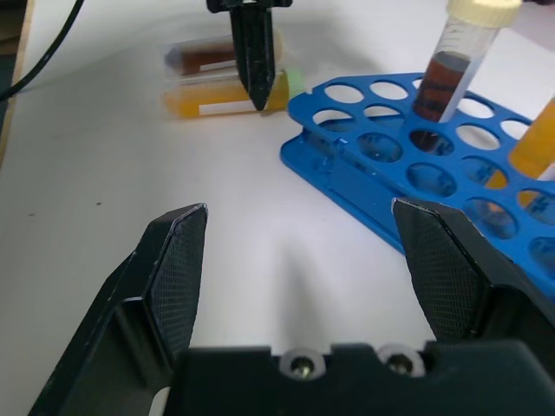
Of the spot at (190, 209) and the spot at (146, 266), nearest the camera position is the spot at (146, 266).
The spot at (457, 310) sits 7.0 cm from the camera.
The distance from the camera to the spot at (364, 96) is 23.6 cm.
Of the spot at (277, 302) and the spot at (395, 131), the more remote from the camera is the spot at (395, 131).
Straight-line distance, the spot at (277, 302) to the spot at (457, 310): 11.3 cm.
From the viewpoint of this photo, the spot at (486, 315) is 6.4 cm away.
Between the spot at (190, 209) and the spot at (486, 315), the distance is 7.0 cm.
